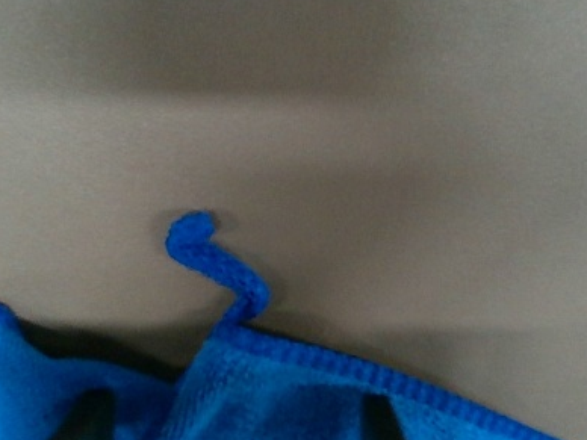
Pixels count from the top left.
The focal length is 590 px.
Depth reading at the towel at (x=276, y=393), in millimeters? About 152mm.
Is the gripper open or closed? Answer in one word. Open
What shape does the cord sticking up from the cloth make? A curvy S-like squiggle
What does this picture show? A blue cloth with a stitched edge and a curled cord at its corner lies in front of a plain greyish-brown surface.
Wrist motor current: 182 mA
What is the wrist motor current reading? 182 mA
